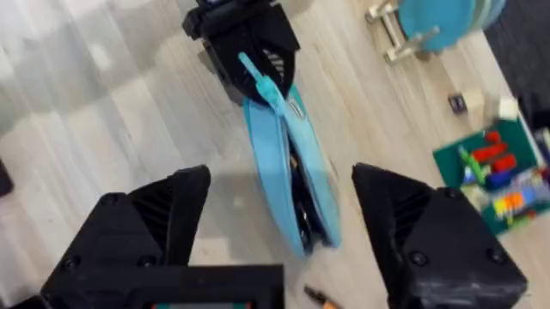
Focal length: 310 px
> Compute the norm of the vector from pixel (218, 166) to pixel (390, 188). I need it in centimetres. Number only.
30.6
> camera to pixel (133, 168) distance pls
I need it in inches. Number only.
16.1
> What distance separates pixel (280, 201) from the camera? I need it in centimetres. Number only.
35.5
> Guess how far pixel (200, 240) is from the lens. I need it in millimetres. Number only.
419
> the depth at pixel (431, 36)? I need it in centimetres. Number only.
41.6
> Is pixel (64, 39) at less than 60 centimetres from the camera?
yep
